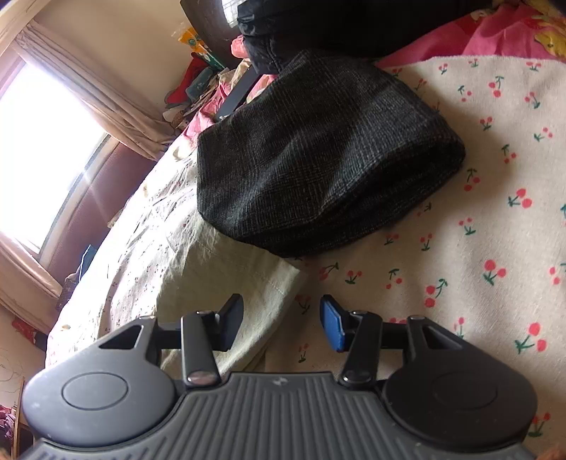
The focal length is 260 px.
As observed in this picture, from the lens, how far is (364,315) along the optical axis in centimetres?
8.9

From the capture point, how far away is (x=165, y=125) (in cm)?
188.2

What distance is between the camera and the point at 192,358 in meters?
0.065

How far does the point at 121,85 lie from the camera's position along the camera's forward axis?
162.8 centimetres

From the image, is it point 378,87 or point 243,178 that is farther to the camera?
point 243,178

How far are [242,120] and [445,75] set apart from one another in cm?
20.6

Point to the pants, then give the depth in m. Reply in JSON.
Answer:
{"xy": [226, 283], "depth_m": 0.156}

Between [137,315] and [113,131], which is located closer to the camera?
[137,315]

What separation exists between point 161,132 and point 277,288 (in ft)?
7.013

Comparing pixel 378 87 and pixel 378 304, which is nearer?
pixel 378 304

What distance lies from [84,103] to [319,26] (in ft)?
7.148

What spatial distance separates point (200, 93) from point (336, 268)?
1640mm

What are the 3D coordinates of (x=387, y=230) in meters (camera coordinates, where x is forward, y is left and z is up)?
(0.180, -0.078, 0.005)

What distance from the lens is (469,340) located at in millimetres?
95

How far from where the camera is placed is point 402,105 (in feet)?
0.524

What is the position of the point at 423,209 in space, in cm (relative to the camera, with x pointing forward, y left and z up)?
(16.1, -9.9, 1.9)

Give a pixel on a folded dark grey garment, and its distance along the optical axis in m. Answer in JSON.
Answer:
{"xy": [318, 159], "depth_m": 0.202}

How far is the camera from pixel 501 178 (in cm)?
11.5

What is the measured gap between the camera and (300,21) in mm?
229
